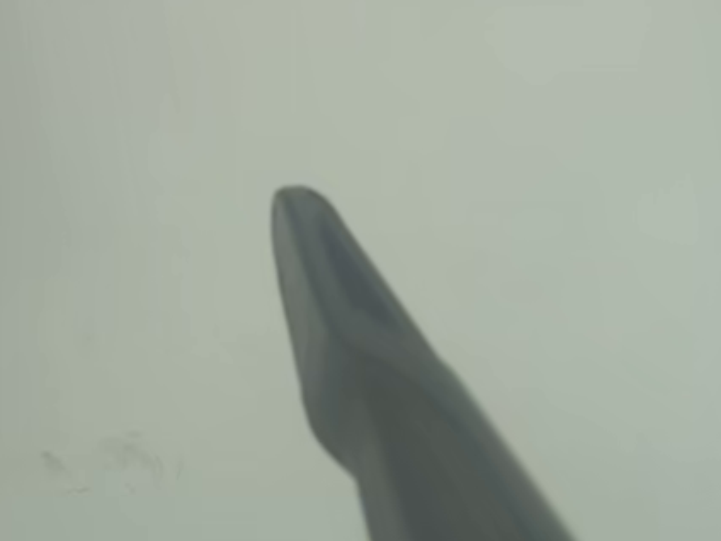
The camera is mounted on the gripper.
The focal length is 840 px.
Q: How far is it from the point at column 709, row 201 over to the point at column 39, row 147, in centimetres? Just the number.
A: 60.0
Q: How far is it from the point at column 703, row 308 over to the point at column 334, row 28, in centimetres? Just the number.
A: 49.3
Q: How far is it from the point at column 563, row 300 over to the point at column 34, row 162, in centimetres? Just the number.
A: 52.6
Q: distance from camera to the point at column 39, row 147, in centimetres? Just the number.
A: 66.7
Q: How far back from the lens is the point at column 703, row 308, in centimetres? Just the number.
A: 92.9
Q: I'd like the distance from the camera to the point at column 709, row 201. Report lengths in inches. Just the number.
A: 33.1
